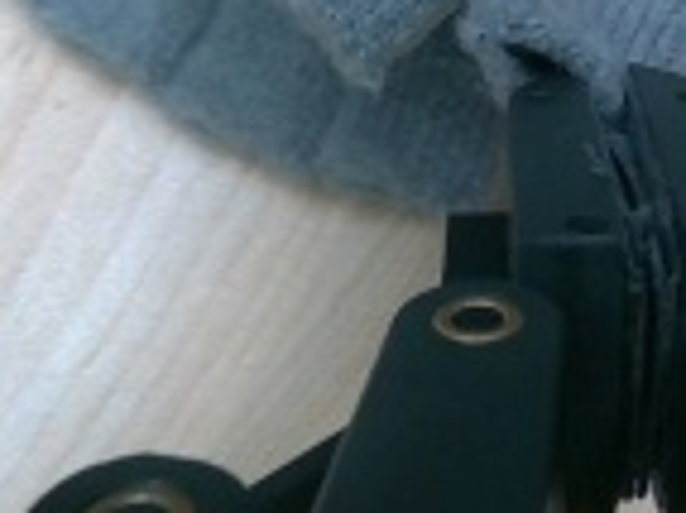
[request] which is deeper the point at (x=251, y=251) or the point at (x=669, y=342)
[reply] the point at (x=251, y=251)
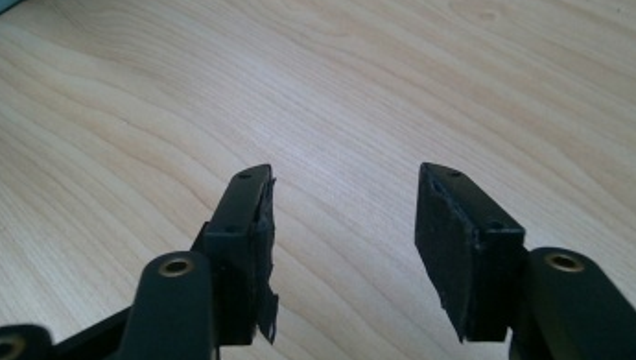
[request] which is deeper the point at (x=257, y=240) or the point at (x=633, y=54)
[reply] the point at (x=633, y=54)
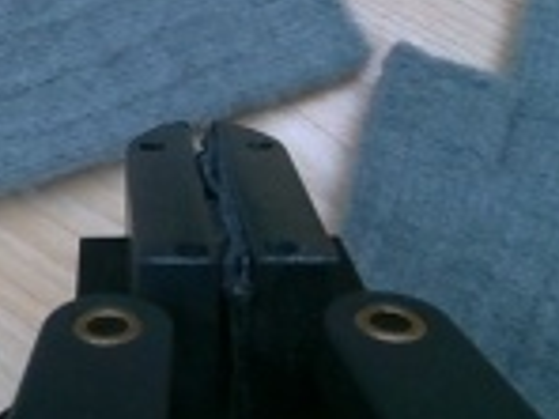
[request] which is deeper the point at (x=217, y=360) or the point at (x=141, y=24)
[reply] the point at (x=141, y=24)
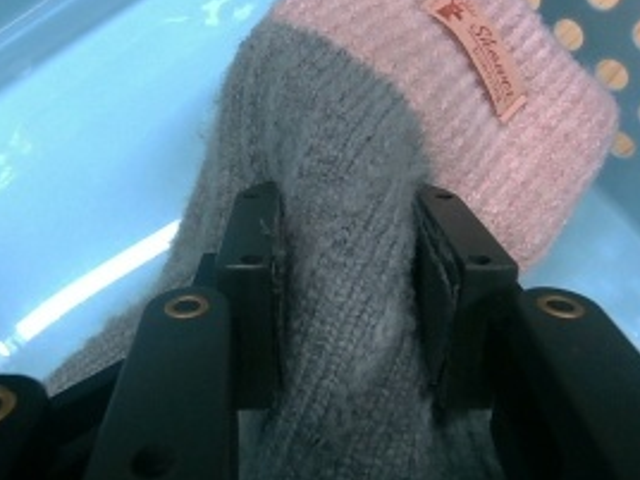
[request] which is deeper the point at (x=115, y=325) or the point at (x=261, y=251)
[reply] the point at (x=115, y=325)
